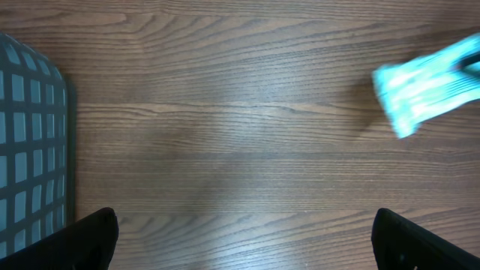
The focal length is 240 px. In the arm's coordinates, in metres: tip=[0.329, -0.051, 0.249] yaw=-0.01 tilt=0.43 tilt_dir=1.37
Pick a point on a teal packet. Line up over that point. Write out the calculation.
Teal packet: at (425, 86)
Spot straight below the gripper: (224, 153)
Offset right in the picture ≈ 0.230 m
Offset up in the picture ≈ 0.088 m
Picture right, in the arm's axes = (cos(yaw), sin(yaw)) = (cos(-0.01), sin(-0.01)) = (1.000, -0.010)
Picture up, in the arm's axes = (-sin(yaw), cos(yaw)) = (0.010, 1.000)
Move = offset right · picture right + offset up · picture up = 0.230 · (1.000, -0.010) + 0.088 · (0.010, 1.000) = (0.231, 0.086) m
Goal = tip + move = (0.329, -0.051) + (0.231, 0.086) = (0.560, 0.035) m
Distance to move = √(0.231² + 0.086²) = 0.246 m
Lined up before the move (within 0.02 m)? 0.246 ≥ 0.02, so no
